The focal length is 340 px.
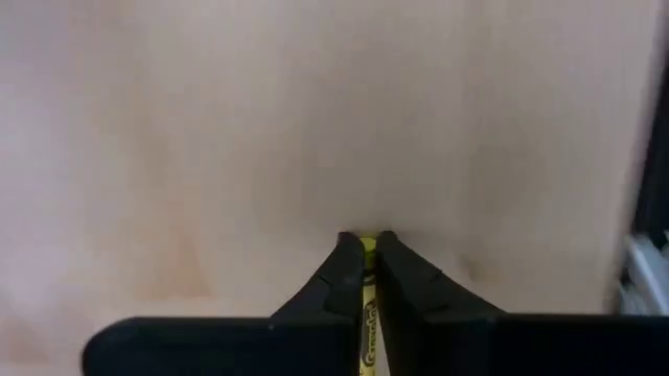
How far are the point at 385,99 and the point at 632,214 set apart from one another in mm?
89

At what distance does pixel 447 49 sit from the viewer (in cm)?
8.9

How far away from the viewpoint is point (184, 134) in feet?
0.318

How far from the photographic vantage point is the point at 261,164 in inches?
3.96

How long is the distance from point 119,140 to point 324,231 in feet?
0.217

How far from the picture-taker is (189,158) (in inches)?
3.92

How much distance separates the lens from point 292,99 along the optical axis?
94mm

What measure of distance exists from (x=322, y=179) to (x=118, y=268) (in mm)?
76

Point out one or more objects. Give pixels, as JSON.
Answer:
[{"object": "yellow crayon", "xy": [368, 312]}]

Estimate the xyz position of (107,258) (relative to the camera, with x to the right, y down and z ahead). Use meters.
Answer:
(-0.077, 0.023, 0.112)

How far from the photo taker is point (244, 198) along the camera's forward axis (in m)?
0.104

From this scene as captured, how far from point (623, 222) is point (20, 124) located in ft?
0.610

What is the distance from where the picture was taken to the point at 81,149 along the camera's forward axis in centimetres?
9.8

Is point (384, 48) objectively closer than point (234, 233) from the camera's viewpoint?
Yes

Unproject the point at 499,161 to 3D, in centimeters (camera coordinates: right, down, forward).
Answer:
(4.8, -0.9, 10.1)

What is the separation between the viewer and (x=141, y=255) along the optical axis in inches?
4.40
